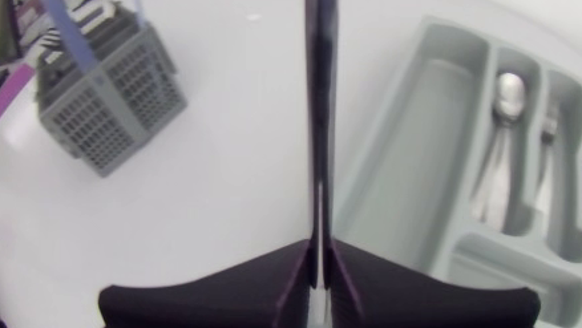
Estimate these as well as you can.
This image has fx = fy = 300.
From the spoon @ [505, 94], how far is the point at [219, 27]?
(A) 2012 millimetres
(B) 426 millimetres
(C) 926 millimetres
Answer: B
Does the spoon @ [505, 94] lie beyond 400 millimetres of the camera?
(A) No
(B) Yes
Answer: A
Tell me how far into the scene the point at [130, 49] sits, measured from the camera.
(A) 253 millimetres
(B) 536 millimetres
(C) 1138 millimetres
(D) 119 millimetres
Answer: A
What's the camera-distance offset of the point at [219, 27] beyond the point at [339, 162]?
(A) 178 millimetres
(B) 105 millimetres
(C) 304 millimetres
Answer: A
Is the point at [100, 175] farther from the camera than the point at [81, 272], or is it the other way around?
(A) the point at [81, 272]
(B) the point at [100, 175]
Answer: B
